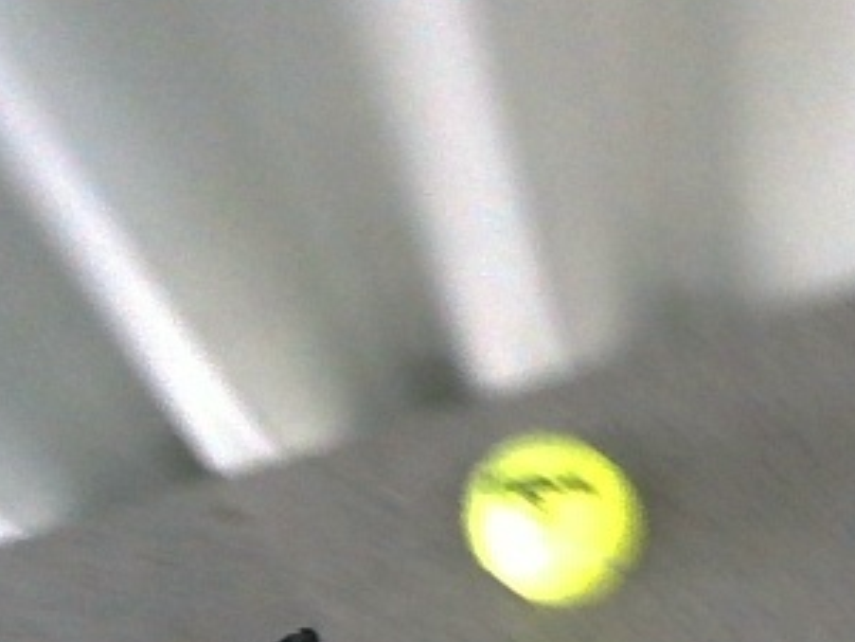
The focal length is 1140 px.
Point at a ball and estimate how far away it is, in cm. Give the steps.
Pixel: (555, 524)
Edges: (504, 584), (598, 453)
Size in pixels = sqrt((598 - 504)**2 + (584 - 453)**2) = 161 px
True size ~ 6.8 cm
Depth = focal length * true size / size in pixels = 1140 * 6.8 / 161 = 48.1 cm
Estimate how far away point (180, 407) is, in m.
0.546
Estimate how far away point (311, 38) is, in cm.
43.0
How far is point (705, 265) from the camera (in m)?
0.574
